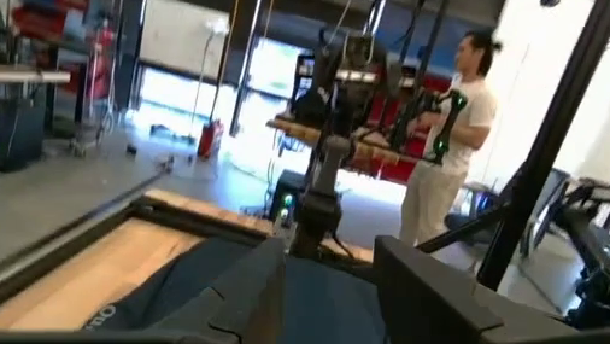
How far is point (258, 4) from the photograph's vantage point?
4.70m

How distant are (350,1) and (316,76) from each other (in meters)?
4.58

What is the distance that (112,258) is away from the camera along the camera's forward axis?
0.64m

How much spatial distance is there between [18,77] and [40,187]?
34.17 inches

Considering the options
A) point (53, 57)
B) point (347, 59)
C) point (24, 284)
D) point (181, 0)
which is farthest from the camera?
point (181, 0)

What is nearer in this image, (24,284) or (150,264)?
(24,284)

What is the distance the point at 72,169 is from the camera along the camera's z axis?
3.47 metres

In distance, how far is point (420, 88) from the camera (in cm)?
61.9

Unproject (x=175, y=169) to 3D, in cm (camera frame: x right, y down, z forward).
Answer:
(-139.9, -2.4, 419.0)

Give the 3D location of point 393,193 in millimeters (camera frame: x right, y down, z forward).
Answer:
(1069, 265, 4737)

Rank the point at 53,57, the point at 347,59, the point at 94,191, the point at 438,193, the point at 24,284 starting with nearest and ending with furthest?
1. the point at 24,284
2. the point at 347,59
3. the point at 438,193
4. the point at 94,191
5. the point at 53,57

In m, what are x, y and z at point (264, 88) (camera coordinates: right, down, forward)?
(-0.500, -1.022, 4.860)

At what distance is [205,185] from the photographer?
3.94 meters

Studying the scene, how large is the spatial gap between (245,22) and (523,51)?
3.31 metres

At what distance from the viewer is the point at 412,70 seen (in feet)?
2.03

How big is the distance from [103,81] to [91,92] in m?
0.22

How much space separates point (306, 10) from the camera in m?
4.77

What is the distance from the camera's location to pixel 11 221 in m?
2.38

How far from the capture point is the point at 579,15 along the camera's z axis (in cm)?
455.0

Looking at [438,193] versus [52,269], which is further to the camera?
[438,193]

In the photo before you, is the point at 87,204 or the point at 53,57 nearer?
the point at 87,204

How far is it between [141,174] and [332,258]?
3.38 metres

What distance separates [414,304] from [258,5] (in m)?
5.07
